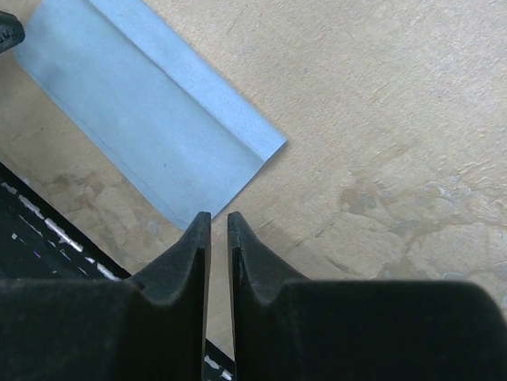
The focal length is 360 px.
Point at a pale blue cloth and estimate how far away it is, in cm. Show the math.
Pixel: (188, 140)
Edge pixels: (43, 2), (239, 191)
Size in the image = √((239 − 43)² + (191 − 2)²) = 272 px
True size ≈ 13.7 cm
Distance = focal length × true size / size in the image = 360 × 13.7 / 272 = 18.1 cm
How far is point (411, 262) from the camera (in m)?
0.162
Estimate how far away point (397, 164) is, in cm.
15.8
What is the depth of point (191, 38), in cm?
16.8
